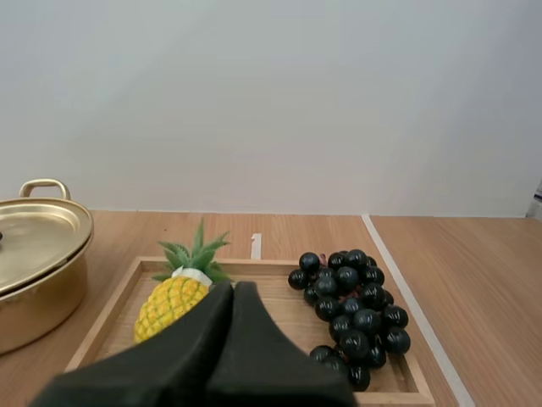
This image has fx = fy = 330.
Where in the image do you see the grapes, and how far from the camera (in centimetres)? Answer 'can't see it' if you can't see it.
[351, 315], 26.4 cm
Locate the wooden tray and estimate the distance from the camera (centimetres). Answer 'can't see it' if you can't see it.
[119, 292], 31.2 cm
